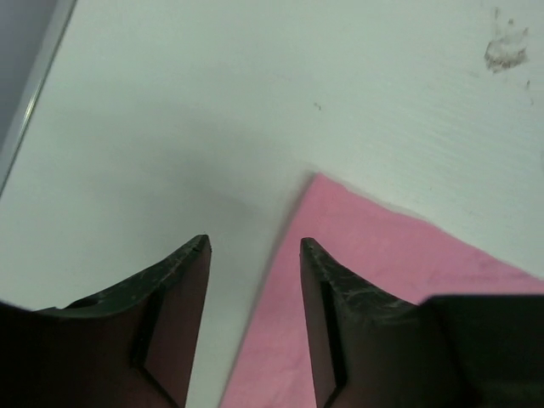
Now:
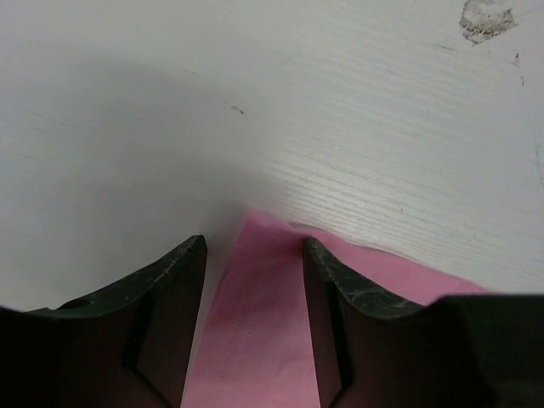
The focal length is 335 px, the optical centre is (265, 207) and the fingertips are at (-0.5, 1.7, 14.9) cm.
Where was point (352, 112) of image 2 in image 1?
[398, 114]
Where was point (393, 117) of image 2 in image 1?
[429, 120]
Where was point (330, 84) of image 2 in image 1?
[384, 94]
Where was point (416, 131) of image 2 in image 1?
[445, 131]
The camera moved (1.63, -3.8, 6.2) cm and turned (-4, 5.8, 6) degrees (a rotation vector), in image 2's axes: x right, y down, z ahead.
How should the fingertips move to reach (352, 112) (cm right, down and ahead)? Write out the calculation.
In image 1: (398, 114)
Lens distortion: small
Without the rotation = (398, 114) rotated by (4, -5.8, -6) degrees = (351, 80)
Shift in y = 80 - 112 = -32 px
Pixels from centre = 80 - 207 = -127 px
Depth = (focal length * move down - pixels from centre * move ahead) / shift = (335 * (-3.8) - (-127) * 6.2) / (-32) = (-1273 - (-787.4)) / (-32) = -485.6 / (-32) = 15.2 cm
Right of the camera = (x - centre x) * depth / focal length = (352 - 265) * 15.2 / 335 = 3.9 cm
Down from the camera = (y - centre y) * depth / focal length = (112 - 207) * 15.2 / 335 = -4.3 cm
Offset = (right, down, depth) - fingertips = (3.9, -4.3, 15.2) - (-0.5, 1.7, 14.9) = (4.4, -6.0, 0.3) cm
Between the fingers? no
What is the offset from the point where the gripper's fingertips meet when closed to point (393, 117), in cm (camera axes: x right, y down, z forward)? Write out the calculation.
In image 1: (429, 120)
Lens distortion: small
Without the rotation = (429, 120) rotated by (4, -5.8, -6) degrees = (381, 84)
Shift in y = 84 - 117 = -33 px
Pixels from centre = 84 - 207 = -123 px
Depth = (focal length * move down - pixels from centre * move ahead) / shift = (335 * (-3.8) - (-123) * 6.2) / (-33) = (-1273 - (-762.6)) / (-33) = -510.4 / (-33) = 15.5 cm
Right of the camera = (x - centre x) * depth / focal length = (393 - 265) * 15.5 / 335 = 5.9 cm
Down from the camera = (y - centre y) * depth / focal length = (117 - 207) * 15.5 / 335 = -4.2 cm
Offset = (right, down, depth) - fingertips = (5.9, -4.2, 15.5) - (-0.5, 1.7, 14.9) = (6.4, -5.9, 0.6) cm
Between the fingers? no
